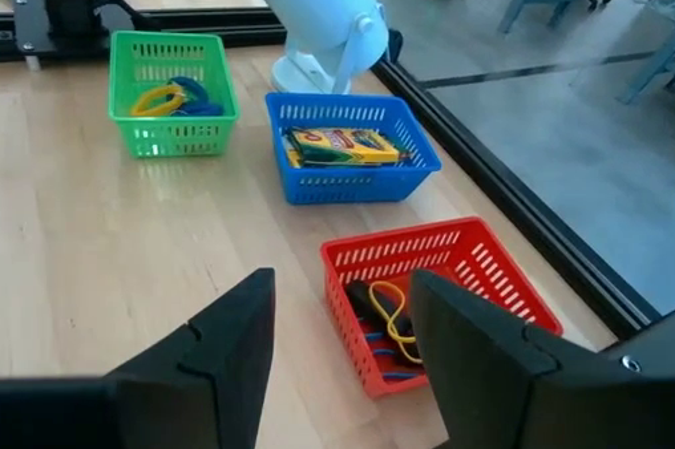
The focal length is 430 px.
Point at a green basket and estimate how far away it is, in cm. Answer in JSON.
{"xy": [168, 96], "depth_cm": 47.5}
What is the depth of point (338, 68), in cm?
50.4
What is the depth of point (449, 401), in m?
0.085
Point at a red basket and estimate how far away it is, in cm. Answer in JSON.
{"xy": [368, 351], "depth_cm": 26.9}
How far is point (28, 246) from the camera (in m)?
0.334
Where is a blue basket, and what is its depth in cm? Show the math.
Position in the image: (351, 148)
Endpoints: (274, 148), (431, 148)
Size in pixels = 431 − 274 = 157 px
True size ≈ 15.5 cm
Distance from the camera = focal length × true size ÷ size in pixels = 430 × 15.5 ÷ 157 = 42.5 cm
